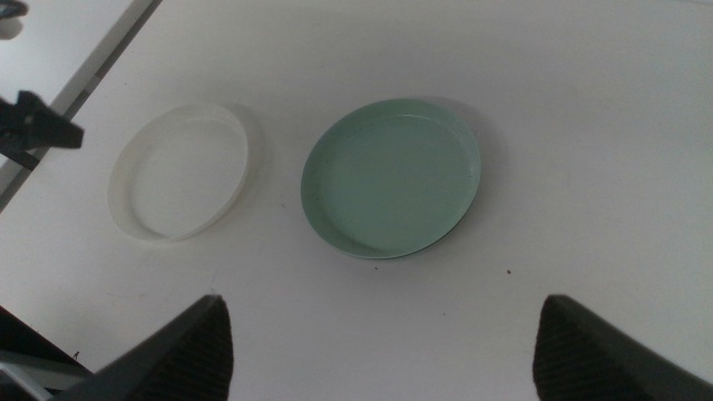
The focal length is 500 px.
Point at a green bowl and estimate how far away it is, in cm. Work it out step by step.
Pixel: (392, 177)
Opposite edges: (309, 220), (473, 137)
Size in pixels = sqrt((473 - 309)**2 + (220 - 137)**2) = 184 px
Real size ~ 18.7 cm
Depth = focal length * real size / size in pixels = 500 * 18.7 / 184 = 50.8 cm
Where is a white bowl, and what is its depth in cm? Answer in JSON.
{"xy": [178, 168], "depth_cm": 62.2}
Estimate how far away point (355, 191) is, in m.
0.530
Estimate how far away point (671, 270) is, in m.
0.419
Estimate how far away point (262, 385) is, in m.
0.470
